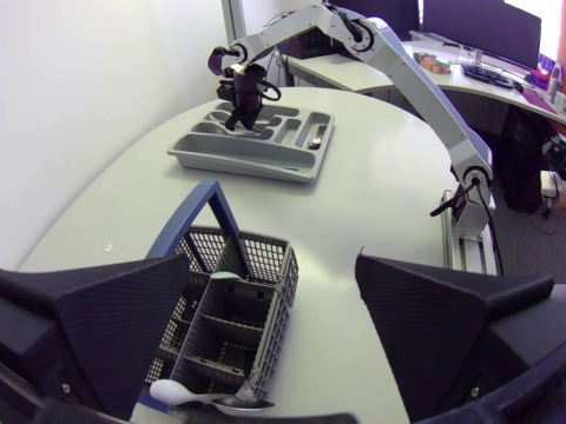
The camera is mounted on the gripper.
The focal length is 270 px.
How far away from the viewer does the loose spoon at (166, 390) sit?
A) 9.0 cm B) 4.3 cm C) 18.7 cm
C) 18.7 cm
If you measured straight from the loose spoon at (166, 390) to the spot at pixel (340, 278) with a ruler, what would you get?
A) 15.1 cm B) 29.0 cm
B) 29.0 cm
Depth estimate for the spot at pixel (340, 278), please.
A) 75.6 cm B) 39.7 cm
B) 39.7 cm
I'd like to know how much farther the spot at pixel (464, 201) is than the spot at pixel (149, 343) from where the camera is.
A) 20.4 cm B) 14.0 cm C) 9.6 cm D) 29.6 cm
D) 29.6 cm
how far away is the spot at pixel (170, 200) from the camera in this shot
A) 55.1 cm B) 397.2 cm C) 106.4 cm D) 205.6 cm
A) 55.1 cm
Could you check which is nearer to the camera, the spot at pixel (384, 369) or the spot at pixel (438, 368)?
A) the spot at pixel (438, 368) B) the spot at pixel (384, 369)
A) the spot at pixel (438, 368)
